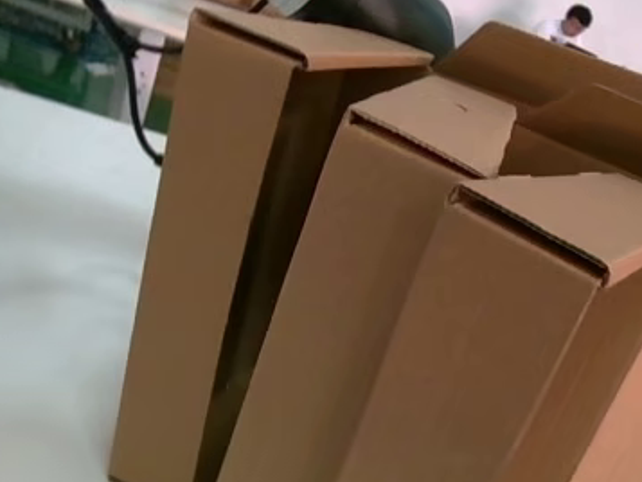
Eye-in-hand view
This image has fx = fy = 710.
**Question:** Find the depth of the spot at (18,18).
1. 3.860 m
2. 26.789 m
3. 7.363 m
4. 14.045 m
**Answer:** 1

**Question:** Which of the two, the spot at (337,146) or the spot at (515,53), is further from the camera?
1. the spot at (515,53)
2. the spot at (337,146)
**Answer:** 1

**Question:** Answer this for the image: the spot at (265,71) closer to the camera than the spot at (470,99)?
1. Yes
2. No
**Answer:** 1

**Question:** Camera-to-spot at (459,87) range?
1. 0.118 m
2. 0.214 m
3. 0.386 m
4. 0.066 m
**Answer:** 3

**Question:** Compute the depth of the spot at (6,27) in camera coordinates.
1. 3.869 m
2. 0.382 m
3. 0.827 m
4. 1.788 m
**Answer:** 1

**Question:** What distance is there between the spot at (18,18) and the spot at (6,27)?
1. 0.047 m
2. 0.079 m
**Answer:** 2

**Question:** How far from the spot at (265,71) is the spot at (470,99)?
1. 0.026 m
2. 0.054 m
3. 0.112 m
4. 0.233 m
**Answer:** 3

